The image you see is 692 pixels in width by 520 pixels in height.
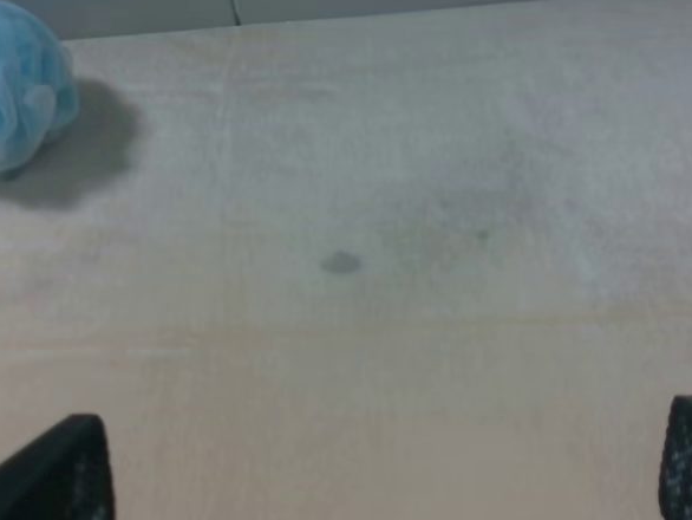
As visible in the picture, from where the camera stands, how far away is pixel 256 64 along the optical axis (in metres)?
0.64

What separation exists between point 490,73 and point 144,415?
0.40 m

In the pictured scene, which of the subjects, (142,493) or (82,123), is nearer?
(142,493)

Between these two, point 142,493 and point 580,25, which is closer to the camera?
point 142,493

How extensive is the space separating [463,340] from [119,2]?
1.511 feet

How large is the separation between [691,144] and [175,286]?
389 mm

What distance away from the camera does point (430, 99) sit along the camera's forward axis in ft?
1.94

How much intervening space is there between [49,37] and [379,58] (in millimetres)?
267

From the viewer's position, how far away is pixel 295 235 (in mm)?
496

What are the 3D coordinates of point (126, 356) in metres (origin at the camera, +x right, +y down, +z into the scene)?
(-0.131, 0.058, 0.437)

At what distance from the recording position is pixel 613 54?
2.039 feet

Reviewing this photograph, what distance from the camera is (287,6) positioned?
67.8 centimetres

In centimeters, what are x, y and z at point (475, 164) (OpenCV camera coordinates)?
(9.6, -7.1, 53.5)

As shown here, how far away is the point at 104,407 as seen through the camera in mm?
415

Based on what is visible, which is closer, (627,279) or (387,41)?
(627,279)

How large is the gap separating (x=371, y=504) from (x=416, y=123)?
312mm

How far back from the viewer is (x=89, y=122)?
0.59 m

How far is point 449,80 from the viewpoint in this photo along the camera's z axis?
1.996ft

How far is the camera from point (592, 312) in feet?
1.44

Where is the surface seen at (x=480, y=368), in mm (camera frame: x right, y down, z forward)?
(77, 62, 415)

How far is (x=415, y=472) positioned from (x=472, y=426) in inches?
1.64
